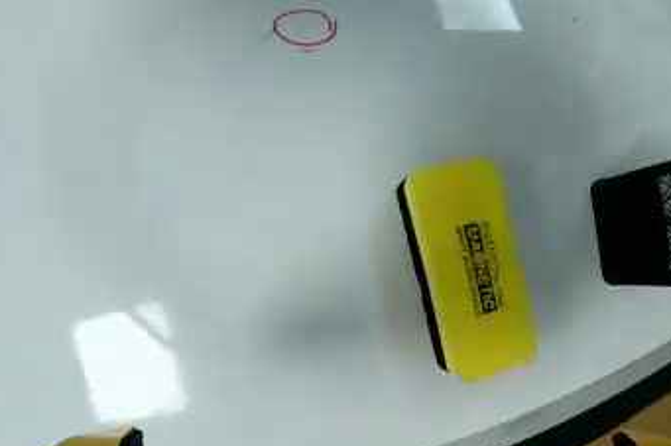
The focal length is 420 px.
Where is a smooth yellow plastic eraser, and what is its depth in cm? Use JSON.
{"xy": [457, 224], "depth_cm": 20.1}
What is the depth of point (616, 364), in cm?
25.3
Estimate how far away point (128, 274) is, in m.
0.189
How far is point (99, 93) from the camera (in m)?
0.187
